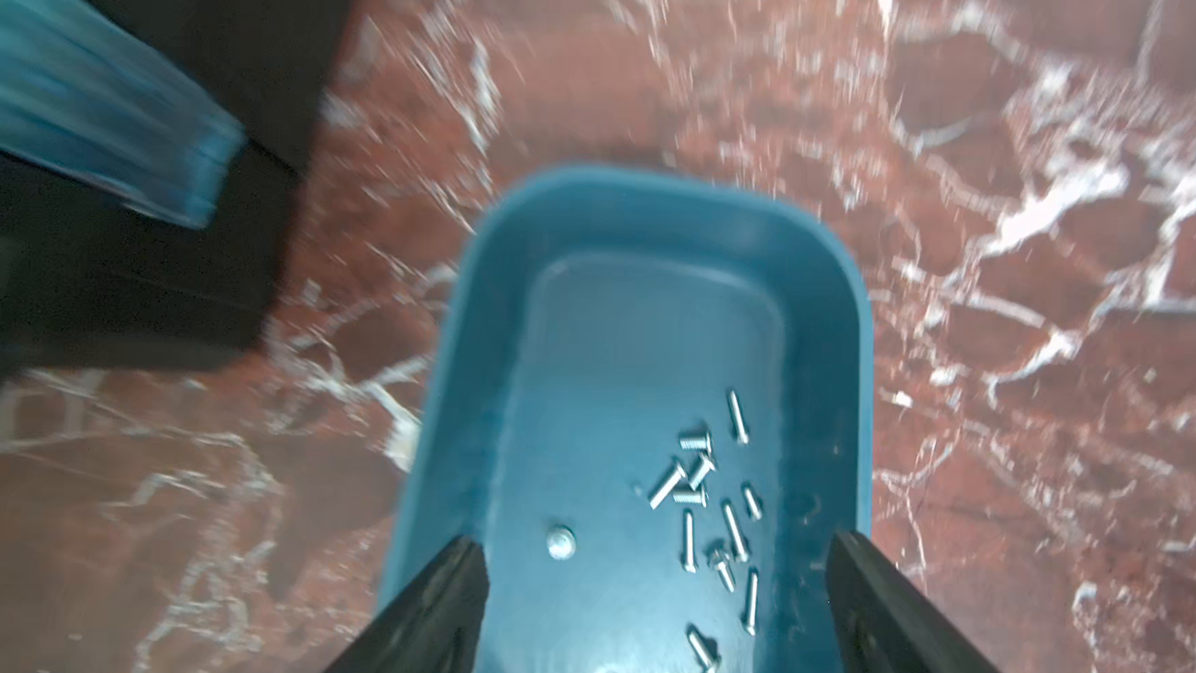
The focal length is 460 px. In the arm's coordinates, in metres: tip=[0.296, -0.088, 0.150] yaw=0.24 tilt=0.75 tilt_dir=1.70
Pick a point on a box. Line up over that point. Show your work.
Box: pixel (662, 188)
Where the gripper would land: (625, 482)
Gap right in the image ≈ 0.010 m
Gap up in the image ≈ 0.113 m
Image right, in the arm's axes = (cos(yaw), sin(yaw)) = (cos(0.24), sin(0.24)) = (0.971, 0.238)
Image up, in the arm's axes = (-sin(yaw), cos(yaw)) = (-0.238, 0.971)
Move = gap right * image right + gap up * image up = 0.010 * (0.971, 0.238) + 0.113 * (-0.238, 0.971) = (-0.017, 0.112) m
New position = tip + move = (0.296, -0.088) + (-0.017, 0.112) = (0.279, 0.024) m
Length of the move = sqrt((-0.017)^2 + 0.112^2) = 0.113 m
Lined up to begin with (within 0.02 m)? 0.113 >= 0.02, so no
